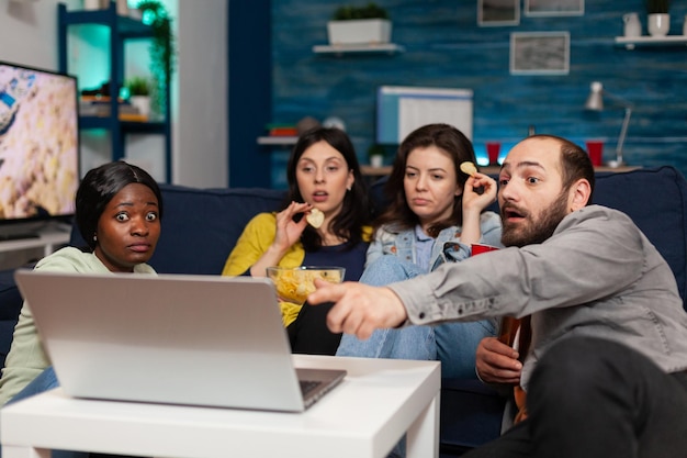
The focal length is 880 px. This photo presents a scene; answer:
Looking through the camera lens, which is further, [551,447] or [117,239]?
[117,239]

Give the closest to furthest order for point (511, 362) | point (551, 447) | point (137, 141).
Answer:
point (551, 447), point (511, 362), point (137, 141)

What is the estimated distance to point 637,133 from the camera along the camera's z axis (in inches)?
223

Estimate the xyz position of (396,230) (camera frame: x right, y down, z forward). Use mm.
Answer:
(164, 3, 2709)

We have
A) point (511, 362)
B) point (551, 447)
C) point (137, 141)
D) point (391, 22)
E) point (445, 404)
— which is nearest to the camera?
point (551, 447)

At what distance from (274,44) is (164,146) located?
169 cm

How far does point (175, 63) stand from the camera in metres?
5.18

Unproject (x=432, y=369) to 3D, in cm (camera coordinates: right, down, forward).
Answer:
(16, 24, 153)

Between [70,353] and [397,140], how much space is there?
4712 millimetres

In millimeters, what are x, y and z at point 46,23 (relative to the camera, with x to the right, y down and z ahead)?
(-1409, -974, 4164)

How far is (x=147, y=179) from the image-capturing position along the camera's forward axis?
2.20 meters

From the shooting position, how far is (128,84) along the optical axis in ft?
15.3

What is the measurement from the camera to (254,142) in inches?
246

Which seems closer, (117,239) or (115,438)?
(115,438)

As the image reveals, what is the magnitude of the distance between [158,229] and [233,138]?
4042mm

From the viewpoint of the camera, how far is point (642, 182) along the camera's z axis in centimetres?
254

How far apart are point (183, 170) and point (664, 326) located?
13.4 feet

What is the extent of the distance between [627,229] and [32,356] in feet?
4.11

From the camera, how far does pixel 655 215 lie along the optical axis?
249cm

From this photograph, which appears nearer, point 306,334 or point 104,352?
point 104,352

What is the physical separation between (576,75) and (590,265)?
4.51 m

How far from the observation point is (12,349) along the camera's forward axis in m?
1.91

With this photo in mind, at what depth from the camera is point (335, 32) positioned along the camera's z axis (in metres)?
5.95
